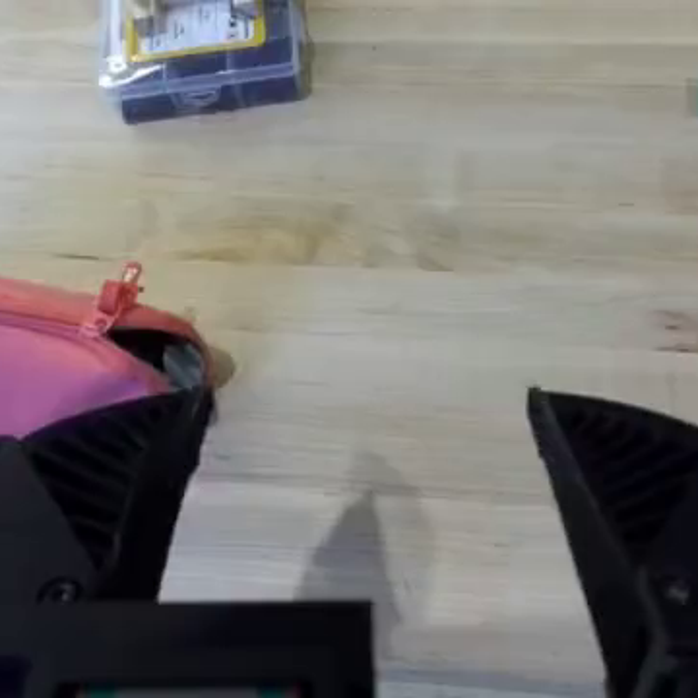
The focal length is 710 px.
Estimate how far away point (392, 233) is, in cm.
44.5
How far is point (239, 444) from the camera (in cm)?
39.8
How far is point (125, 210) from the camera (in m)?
0.469
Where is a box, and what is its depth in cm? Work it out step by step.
Pixel: (171, 76)
Opposite edges: (103, 62), (303, 62)
Size in pixels = 303 − 103 = 200 px
Physical size ≈ 13.4 cm
Distance = focal length × physical size / size in pixels = 710 × 13.4 / 200 = 47.6 cm
